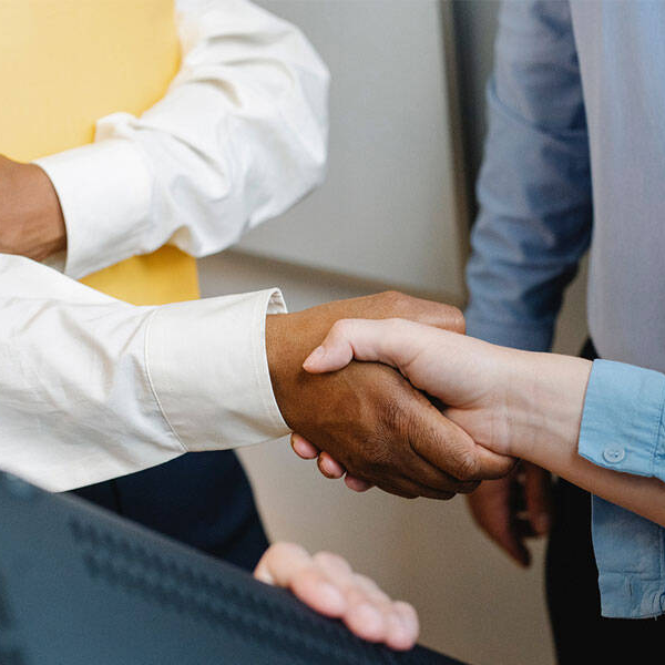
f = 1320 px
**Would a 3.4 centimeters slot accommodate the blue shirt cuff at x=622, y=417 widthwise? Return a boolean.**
false

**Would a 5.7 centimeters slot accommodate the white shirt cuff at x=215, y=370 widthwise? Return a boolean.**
false

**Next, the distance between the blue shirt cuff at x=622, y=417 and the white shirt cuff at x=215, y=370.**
24.1 centimeters

